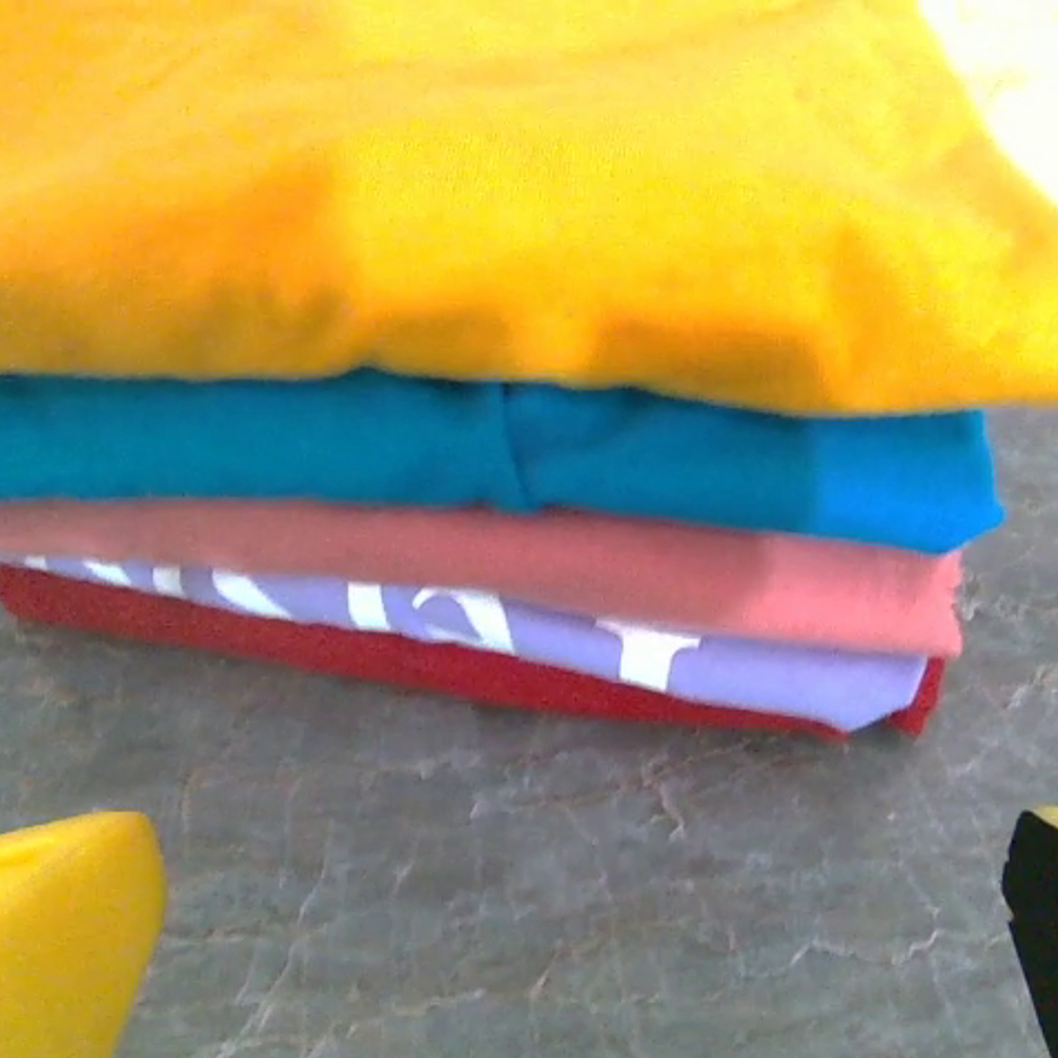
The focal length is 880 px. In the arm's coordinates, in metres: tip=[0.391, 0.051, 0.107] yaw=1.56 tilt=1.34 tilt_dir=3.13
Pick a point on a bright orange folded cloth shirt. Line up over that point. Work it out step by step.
Bright orange folded cloth shirt: pixel (462, 178)
Spot straight below the gripper: below the picture
Error right in the picture ≈ -0.015 m
Error up in the picture ≈ 0.083 m
Picture right, in the arm's axes = (cos(yaw), sin(yaw)) = (cos(1.56), sin(1.56)) = (0.011, 1.000)
Picture up, in the arm's axes = (-sin(yaw), cos(yaw)) = (-1.000, 0.011)
Move = error right × picture right + error up × picture up = -0.015 × (0.011, 1.000) + 0.083 × (-1.000, 0.011) = (-0.083, -0.014) m
Goal = tip + move = (0.391, 0.051) + (-0.083, -0.014) = (0.308, 0.037) m
Length of the move = √((-0.083)² + (-0.014)²) = 0.084 m
Lined up to begin with (within 0.02 m)? 0.084 ≥ 0.02, so no
